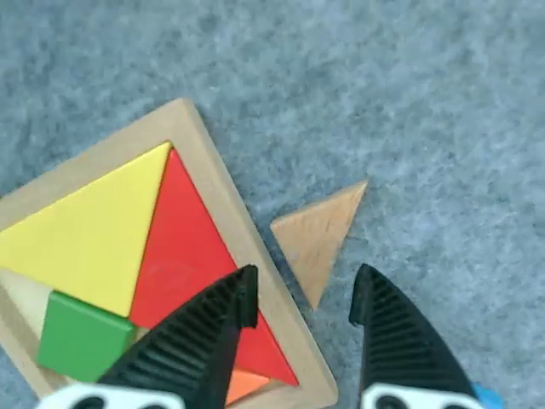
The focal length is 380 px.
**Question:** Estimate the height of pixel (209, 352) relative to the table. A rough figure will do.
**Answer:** It's 6 cm up.

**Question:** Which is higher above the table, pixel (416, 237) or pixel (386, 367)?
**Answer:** Pixel (386, 367) is higher.

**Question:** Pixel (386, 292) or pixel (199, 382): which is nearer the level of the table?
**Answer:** It's pixel (386, 292).

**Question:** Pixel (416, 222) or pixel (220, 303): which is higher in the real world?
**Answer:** It's pixel (220, 303).

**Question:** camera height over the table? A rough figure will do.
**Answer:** The camera is at 13 cm.

